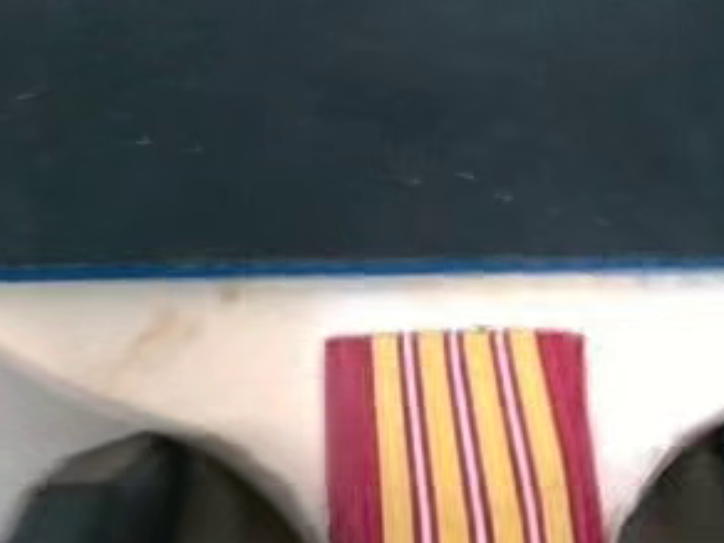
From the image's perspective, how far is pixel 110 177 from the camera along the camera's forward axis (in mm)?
99

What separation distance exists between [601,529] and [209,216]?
4.8 centimetres

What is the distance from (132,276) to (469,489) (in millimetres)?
39

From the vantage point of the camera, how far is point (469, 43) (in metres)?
0.108

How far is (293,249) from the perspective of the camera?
9.8 cm

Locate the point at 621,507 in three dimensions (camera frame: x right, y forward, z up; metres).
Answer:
(0.024, 0.089, -0.022)

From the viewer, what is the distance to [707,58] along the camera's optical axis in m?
0.106

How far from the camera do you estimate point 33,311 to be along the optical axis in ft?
0.308

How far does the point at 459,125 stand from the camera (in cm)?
10.4

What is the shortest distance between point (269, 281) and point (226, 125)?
0.059ft

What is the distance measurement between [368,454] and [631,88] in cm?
5.0

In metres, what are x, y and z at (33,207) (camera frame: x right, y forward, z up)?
(-0.033, 0.097, 0.006)

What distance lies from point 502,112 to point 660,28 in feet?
0.067

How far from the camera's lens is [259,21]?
0.352 feet

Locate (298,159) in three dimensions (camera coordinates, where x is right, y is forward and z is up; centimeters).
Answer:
(-0.7, 10.2, 1.1)

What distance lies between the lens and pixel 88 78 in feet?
0.337

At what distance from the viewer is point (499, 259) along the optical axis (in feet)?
0.323

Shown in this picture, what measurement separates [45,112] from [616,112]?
60 millimetres
